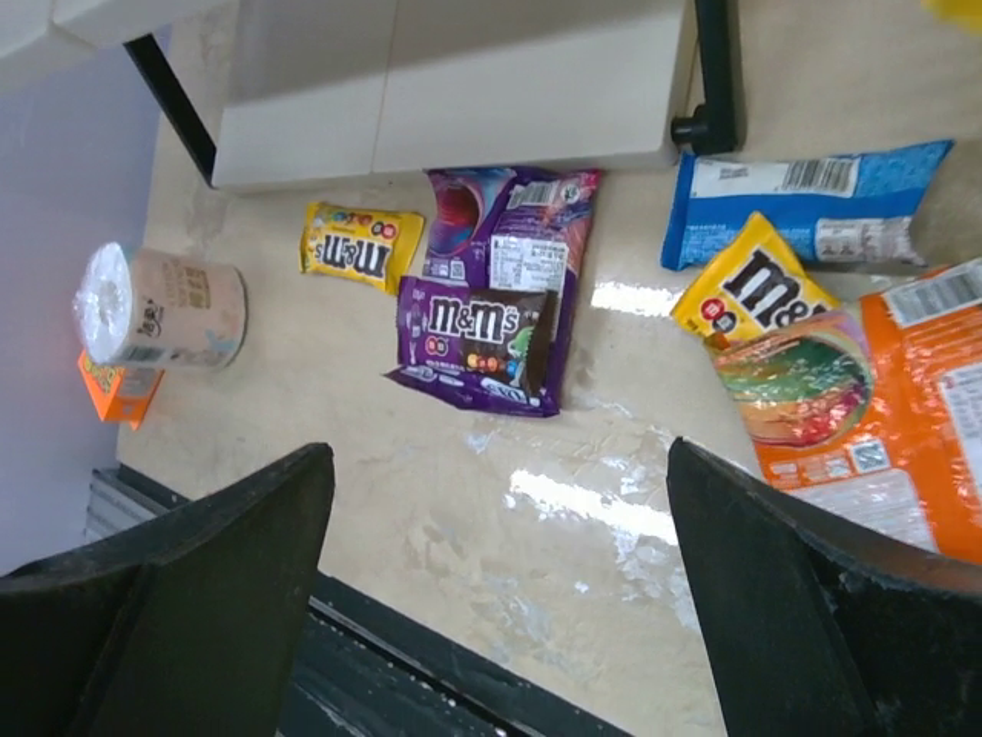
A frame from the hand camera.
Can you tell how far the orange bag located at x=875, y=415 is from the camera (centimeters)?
Roughly 23.9 cm.
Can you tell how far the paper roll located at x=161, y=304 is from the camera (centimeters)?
Roughly 51.6 cm.
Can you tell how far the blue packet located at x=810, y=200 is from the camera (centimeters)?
Roughly 27.8 cm.
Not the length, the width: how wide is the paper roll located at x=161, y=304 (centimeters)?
Roughly 10.7 cm.
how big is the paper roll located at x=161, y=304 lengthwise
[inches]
Roughly 6.0 in.
